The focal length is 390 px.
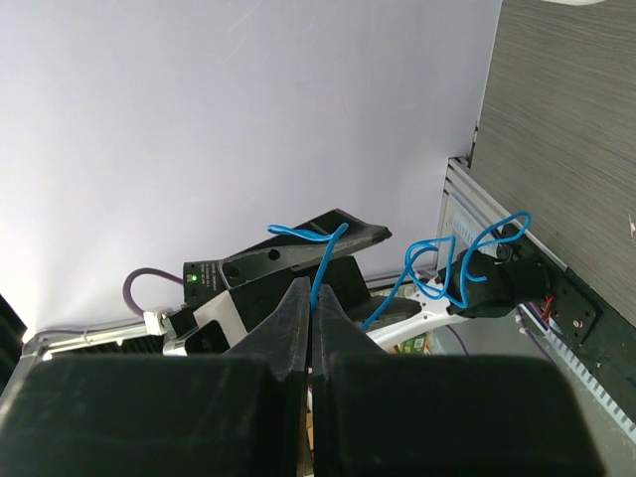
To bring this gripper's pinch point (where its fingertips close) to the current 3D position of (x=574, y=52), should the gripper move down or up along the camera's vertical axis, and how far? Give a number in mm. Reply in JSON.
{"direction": "up", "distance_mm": 233}

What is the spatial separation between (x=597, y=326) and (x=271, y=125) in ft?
1.836

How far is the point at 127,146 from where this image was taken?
647 millimetres

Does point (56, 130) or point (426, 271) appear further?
point (426, 271)

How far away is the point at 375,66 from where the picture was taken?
2.118ft

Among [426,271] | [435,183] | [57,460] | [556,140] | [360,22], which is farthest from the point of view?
[426,271]

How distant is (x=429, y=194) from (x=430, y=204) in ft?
0.088

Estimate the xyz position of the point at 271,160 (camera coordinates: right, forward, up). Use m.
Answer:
(-0.087, 0.712, 0.142)

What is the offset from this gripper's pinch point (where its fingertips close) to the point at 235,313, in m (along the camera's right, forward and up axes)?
(-0.061, 0.143, -0.039)

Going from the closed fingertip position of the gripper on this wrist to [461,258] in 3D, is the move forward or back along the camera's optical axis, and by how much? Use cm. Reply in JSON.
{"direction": "forward", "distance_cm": 38.9}

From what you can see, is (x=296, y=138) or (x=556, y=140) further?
(x=296, y=138)

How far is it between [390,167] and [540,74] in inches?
12.31

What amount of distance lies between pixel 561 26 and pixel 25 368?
1.080m

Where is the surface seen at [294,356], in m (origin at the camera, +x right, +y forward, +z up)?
(-0.005, 0.076, -0.023)

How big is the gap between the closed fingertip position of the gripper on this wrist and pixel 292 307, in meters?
0.041

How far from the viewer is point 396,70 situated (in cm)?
65.6

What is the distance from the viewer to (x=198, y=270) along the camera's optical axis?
0.353 m

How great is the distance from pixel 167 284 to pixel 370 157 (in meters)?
0.504

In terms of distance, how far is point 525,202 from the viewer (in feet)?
1.891

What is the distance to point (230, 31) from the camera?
0.576 metres

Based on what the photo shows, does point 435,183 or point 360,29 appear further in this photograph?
point 435,183

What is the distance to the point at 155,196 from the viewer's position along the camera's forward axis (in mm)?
710

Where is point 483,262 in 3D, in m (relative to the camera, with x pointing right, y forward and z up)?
(0.222, 0.525, -0.033)

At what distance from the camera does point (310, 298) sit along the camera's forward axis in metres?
0.119

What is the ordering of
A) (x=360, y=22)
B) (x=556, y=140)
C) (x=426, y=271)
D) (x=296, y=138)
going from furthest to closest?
1. (x=426, y=271)
2. (x=296, y=138)
3. (x=360, y=22)
4. (x=556, y=140)

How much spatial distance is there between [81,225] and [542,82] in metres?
0.782

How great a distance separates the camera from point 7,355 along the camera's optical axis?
5.772 feet
